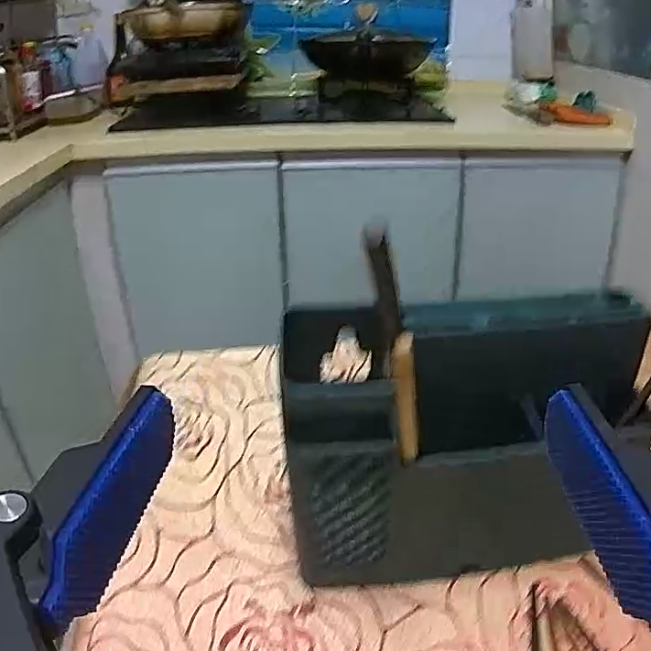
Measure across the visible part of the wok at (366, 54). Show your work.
True size ≈ 27.7 cm
Opposite edges: (307, 56), (428, 53)
Size in the image = √((428 − 307)² + (56 − 53)²) = 121 px
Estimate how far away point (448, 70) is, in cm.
157.5
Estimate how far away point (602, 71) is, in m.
1.23
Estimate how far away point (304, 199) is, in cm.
111.0
